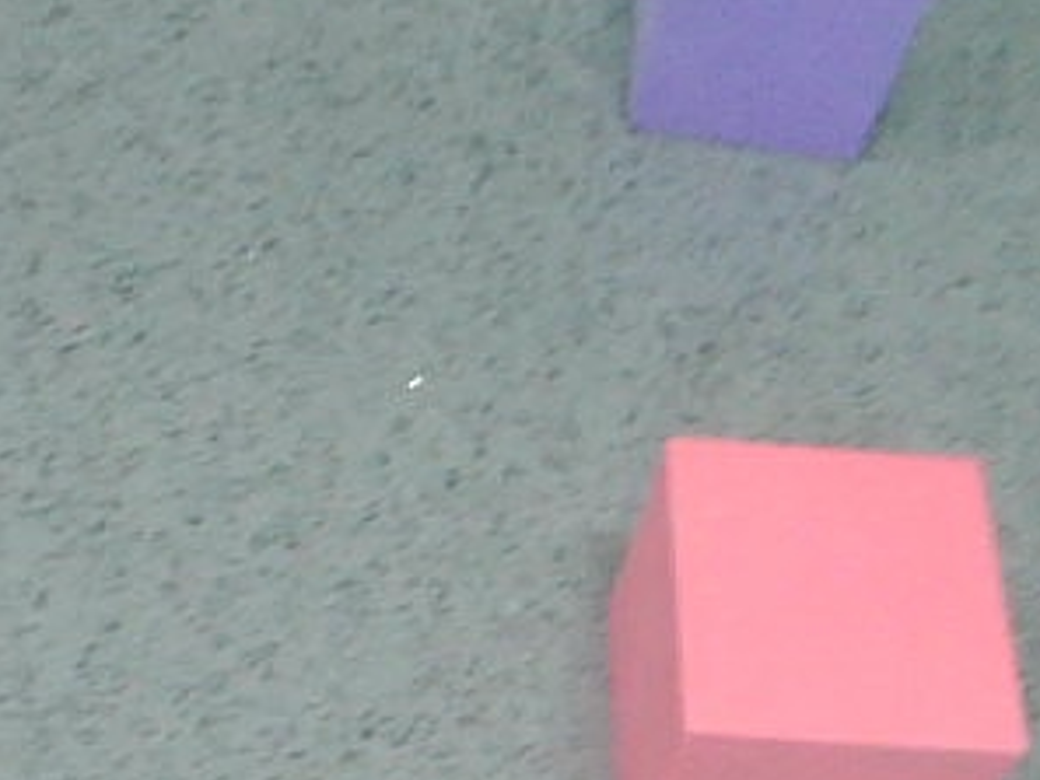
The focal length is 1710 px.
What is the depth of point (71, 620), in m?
0.341
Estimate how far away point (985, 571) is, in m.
0.306
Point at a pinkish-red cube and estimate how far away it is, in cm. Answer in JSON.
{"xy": [814, 669], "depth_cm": 29.0}
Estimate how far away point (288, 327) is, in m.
0.387
